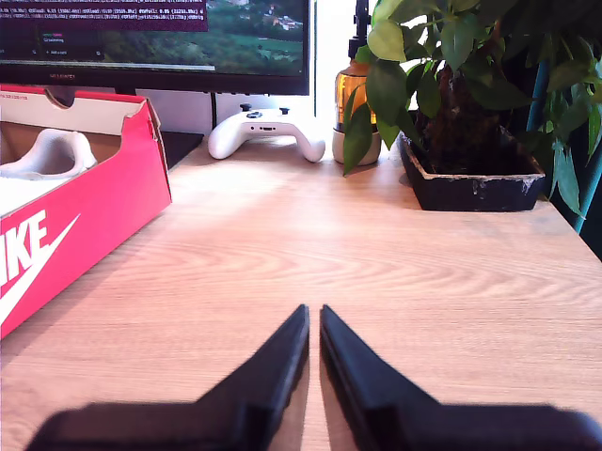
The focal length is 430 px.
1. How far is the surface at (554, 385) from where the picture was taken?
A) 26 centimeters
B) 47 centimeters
A
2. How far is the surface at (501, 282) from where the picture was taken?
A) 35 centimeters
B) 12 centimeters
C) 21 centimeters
A
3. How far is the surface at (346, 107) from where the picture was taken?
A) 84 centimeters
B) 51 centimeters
B
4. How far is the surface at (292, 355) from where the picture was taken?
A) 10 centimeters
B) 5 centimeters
A
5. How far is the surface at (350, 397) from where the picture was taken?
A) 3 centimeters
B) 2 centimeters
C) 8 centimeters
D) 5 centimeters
C
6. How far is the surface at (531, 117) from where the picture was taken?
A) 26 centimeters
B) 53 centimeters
B
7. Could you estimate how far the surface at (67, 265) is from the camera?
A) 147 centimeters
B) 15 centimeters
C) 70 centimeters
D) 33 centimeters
D
